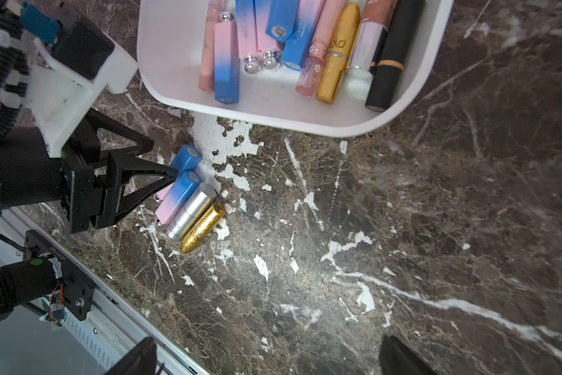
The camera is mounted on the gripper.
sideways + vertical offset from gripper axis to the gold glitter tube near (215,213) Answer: 6.1 centimeters to the left; 5.0 centimeters down.
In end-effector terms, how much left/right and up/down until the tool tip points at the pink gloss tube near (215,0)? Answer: 5.8 centimeters to the left; 14.5 centimeters up.
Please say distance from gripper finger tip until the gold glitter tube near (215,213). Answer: ~18.1 centimeters.
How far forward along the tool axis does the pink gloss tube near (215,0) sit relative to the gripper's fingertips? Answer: ~24.2 centimeters.
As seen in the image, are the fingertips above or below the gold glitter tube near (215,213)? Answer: Below.
